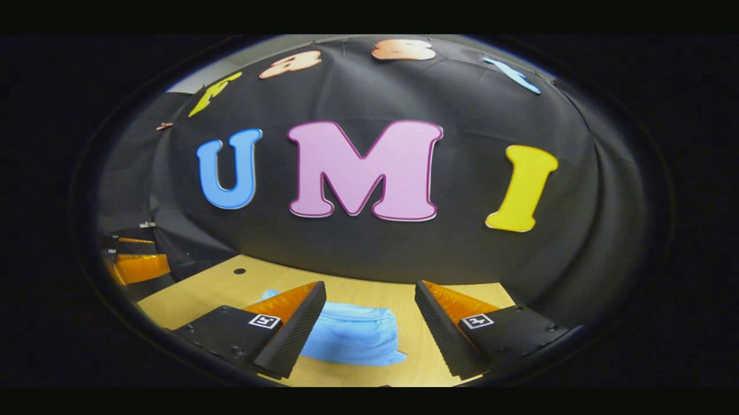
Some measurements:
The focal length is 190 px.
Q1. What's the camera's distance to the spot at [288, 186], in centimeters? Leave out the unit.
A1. 45.4

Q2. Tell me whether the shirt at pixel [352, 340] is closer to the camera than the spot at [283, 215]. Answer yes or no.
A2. yes

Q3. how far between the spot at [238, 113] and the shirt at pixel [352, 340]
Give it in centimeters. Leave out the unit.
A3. 78.4

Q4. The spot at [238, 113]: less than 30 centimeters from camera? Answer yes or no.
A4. no

